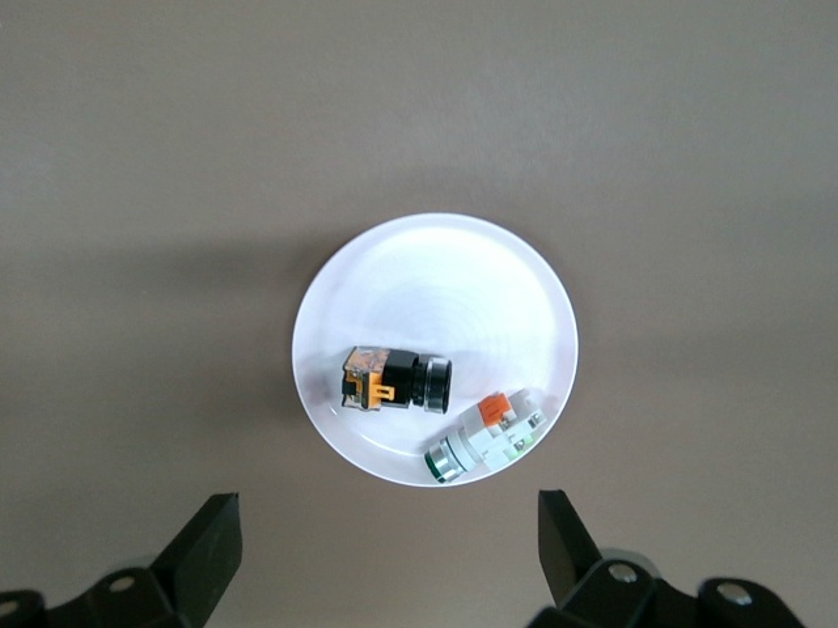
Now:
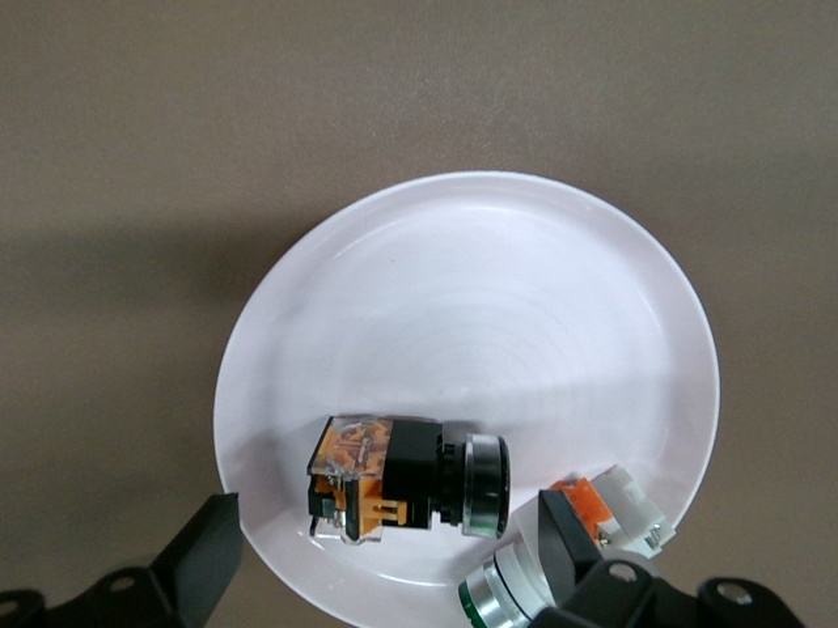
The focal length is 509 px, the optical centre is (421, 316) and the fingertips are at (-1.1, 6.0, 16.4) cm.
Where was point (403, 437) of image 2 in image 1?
[395, 356]
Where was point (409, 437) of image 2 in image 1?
[398, 356]
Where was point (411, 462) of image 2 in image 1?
[398, 367]
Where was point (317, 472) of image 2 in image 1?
[348, 369]
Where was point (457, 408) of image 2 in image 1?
[428, 347]
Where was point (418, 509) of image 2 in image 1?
[400, 392]
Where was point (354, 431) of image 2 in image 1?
[368, 353]
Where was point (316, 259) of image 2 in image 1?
[352, 256]
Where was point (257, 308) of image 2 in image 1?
[318, 282]
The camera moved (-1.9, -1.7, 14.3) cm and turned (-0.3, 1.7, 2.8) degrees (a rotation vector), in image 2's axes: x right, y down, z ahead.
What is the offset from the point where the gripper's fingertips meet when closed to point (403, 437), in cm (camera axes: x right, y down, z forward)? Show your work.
In image 1: (395, 356)
Lens distortion: small
Without the rotation = (395, 356) rotated by (0.3, -1.7, -2.8) degrees = (382, 355)
Disparity in y = 355 - 437 = -82 px
Pixels from centre = 355 - 316 = 39 px
Depth = (focal length · move down - pixels from centre · move ahead) / disparity = (509 · (-1.7) - 39 · 14.3) / (-82) = (-865.3 - 557.7) / (-82) = -1423 / (-82) = 17.4 cm
Right of the camera = (x - centre x) · depth / focal length = (403 - 421) · 17.4 / 509 = -0.6 cm
Down from the camera = (y - centre y) · depth / focal length = (437 - 316) · 17.4 / 509 = 4.1 cm
From the fingertips = (right, down, depth) - fingertips = (-0.6, 4.1, 17.4) - (-1.1, 6.0, 16.4) = (0.5, -1.9, 1.0) cm
Between the fingers? maybe
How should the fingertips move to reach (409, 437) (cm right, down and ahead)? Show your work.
In image 1: (398, 356)
Lens distortion: small
Without the rotation = (398, 356) rotated by (0.3, -1.7, -2.8) degrees = (385, 355)
Disparity in y = 355 - 437 = -82 px
Pixels from centre = 355 - 316 = 39 px
Depth = (focal length · move down - pixels from centre · move ahead) / disparity = (509 · (-1.7) - 39 · 14.3) / (-82) = (-865.3 - 557.7) / (-82) = -1423 / (-82) = 17.4 cm
Right of the camera = (x - centre x) · depth / focal length = (409 - 421) · 17.4 / 509 = -0.4 cm
Down from the camera = (y - centre y) · depth / focal length = (437 - 316) · 17.4 / 509 = 4.1 cm
From the fingertips = (right, down, depth) - fingertips = (-0.4, 4.1, 17.4) - (-1.1, 6.0, 16.4) = (0.7, -1.9, 1.0) cm
Between the fingers? maybe
